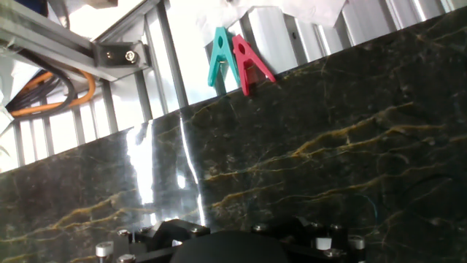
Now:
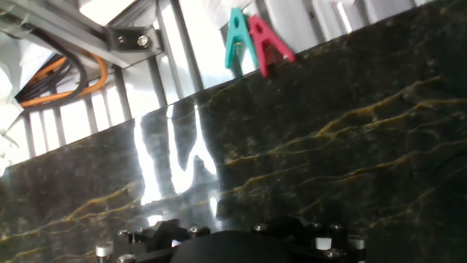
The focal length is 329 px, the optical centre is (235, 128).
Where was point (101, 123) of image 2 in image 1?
[88, 135]
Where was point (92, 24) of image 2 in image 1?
[79, 41]
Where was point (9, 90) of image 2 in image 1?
[1, 100]
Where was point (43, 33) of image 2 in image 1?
[30, 53]
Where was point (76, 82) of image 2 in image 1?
[65, 94]
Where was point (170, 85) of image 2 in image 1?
[156, 100]
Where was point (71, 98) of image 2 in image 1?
[60, 109]
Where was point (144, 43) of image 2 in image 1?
[131, 58]
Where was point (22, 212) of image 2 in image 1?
[10, 218]
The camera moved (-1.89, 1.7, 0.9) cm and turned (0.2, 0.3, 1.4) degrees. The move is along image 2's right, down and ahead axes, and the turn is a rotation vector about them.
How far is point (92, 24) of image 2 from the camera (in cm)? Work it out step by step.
Same point in image 1: (79, 41)
Lens distortion: small
Without the rotation = (79, 41) rotated by (-0.2, -0.3, -1.4) degrees = (75, 46)
Shift in y = 46 − 24 = 22 px
Pixels from centre = 46 − 128 = -82 px
Depth = (focal length × move down − pixels from centre × move ahead) ÷ shift = (329 × 1.7 − (-82) × 0.9) ÷ 22 = (559.3 − (-73.8)) ÷ 22 = 633.1 ÷ 22 = 28.8 cm
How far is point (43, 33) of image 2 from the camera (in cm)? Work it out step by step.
Same point in image 1: (30, 53)
Lens distortion: small
Without the rotation = (30, 53) rotated by (-0.2, -0.3, -1.4) degrees = (26, 59)
Shift in y = 59 − 33 = 26 px
Pixels from centre = 59 − 128 = -69 px
Depth = (focal length × move down − pixels from centre × move ahead) ÷ shift = (329 × 1.7 − (-69) × 0.9) ÷ 26 = (559.3 − (-62.1)) ÷ 26 = 621.4 ÷ 26 = 23.9 cm
